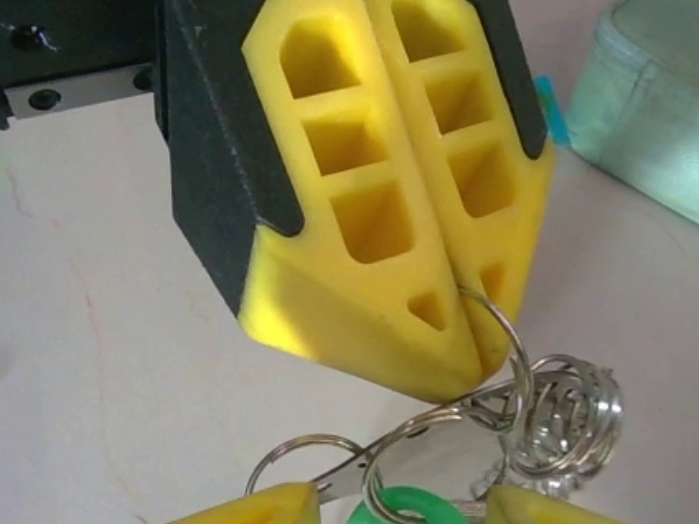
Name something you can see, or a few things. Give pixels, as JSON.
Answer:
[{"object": "keyring", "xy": [564, 416]}]

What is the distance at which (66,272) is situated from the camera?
1.178ft

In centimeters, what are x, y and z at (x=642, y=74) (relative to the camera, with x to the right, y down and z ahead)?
(18.4, -11.7, 39.6)

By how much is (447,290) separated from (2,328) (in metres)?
0.307

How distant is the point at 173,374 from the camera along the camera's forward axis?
0.322 meters

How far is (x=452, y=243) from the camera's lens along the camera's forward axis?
9.3 centimetres

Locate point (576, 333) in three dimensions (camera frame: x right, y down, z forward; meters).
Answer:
(0.128, 0.040, 0.355)

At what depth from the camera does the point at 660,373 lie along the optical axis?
0.341 m

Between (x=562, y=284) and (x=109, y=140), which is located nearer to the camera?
(x=562, y=284)

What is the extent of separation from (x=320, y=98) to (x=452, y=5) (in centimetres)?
2.8

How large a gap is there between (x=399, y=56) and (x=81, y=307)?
29.5 cm

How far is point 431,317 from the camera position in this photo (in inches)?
3.64

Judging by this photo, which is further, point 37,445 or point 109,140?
point 109,140

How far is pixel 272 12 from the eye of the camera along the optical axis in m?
0.086

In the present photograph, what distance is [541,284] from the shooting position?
378mm

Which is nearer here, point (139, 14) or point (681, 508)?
point (139, 14)

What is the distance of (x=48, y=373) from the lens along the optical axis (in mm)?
318

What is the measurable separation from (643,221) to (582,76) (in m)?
0.109
